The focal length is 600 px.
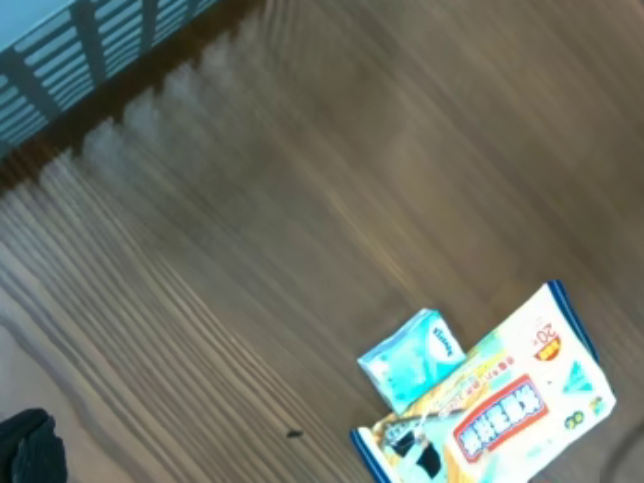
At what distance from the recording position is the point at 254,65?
1.578 ft

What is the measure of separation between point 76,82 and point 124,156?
11.6 centimetres

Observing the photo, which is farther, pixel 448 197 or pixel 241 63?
pixel 448 197

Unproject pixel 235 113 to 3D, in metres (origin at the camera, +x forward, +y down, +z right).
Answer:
(0.477, -0.101, -0.067)

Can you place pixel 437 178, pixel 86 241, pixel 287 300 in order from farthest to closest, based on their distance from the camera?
pixel 437 178, pixel 287 300, pixel 86 241

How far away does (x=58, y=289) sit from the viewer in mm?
446

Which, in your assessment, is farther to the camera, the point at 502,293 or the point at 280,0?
the point at 502,293

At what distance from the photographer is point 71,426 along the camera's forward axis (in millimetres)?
447

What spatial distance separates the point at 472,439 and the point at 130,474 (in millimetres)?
266

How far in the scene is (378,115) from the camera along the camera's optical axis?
1.653 feet

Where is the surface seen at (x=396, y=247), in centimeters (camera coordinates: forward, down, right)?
(50.5, 0.4, 6.4)

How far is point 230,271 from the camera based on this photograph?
0.473m

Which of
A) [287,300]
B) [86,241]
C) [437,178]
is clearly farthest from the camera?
[437,178]

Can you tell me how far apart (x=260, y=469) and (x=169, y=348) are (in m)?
0.118

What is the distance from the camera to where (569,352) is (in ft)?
1.652

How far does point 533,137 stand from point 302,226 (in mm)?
231

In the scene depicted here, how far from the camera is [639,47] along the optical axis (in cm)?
56.6

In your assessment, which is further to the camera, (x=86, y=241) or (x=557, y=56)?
(x=557, y=56)

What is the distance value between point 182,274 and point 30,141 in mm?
143

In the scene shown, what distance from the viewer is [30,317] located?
0.442m

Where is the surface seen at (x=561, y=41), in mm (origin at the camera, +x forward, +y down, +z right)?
(546, -189, 226)

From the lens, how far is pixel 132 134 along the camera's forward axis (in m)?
0.459

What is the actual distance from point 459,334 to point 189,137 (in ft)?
0.908
